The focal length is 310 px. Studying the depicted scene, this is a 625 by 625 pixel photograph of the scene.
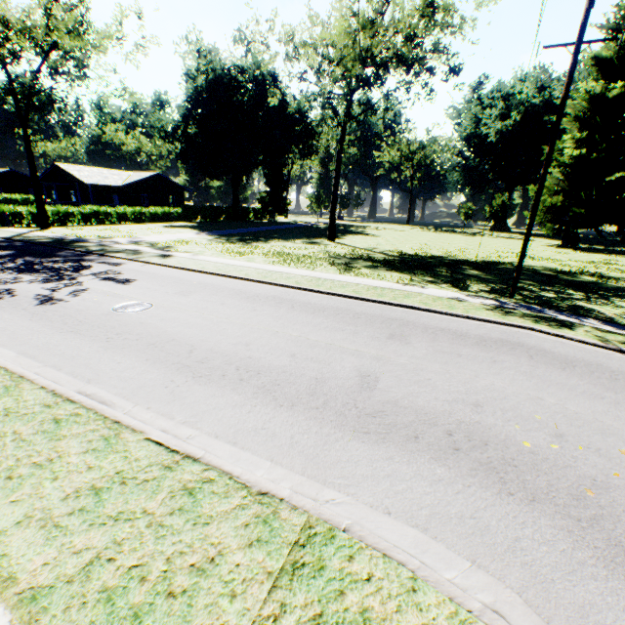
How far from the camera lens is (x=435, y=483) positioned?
409cm

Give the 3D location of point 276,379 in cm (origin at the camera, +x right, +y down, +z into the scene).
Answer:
(-72, 136, 635)

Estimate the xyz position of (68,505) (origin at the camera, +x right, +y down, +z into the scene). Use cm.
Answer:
(-271, 214, 347)

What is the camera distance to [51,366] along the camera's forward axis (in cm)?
641

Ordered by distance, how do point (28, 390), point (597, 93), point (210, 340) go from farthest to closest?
point (597, 93) → point (210, 340) → point (28, 390)

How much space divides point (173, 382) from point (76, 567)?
133 inches

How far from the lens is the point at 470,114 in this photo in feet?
194

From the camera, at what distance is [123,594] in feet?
8.94

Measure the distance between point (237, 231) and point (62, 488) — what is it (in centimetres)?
3424

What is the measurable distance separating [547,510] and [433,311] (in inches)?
305

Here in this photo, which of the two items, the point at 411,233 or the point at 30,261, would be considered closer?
the point at 30,261

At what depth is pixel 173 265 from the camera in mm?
16000

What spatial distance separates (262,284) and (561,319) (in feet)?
36.5

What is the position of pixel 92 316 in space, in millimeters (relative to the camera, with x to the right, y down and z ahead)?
(-6381, 127, 9055)

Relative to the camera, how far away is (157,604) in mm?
2672

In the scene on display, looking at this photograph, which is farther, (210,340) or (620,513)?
(210,340)

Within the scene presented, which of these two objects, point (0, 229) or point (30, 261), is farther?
point (0, 229)

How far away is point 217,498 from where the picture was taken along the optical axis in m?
3.64

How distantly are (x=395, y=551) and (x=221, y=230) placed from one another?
3632 centimetres

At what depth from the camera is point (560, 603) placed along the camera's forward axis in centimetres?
289

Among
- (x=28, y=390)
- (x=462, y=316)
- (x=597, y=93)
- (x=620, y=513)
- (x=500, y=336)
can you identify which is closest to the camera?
(x=620, y=513)

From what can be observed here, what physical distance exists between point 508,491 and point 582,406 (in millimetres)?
3258

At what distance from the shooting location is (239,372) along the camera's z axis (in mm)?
6531
